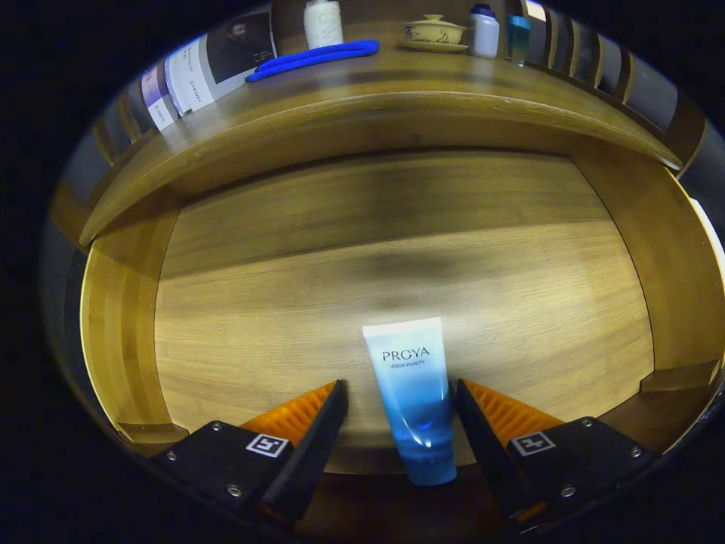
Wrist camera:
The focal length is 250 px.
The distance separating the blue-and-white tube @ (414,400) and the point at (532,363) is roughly 8.5 centimeters.
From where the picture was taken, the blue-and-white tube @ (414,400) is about 11.9 centimeters away.
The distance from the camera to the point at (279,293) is 17.5 centimeters.
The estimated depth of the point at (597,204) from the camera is 15.5 centimeters.
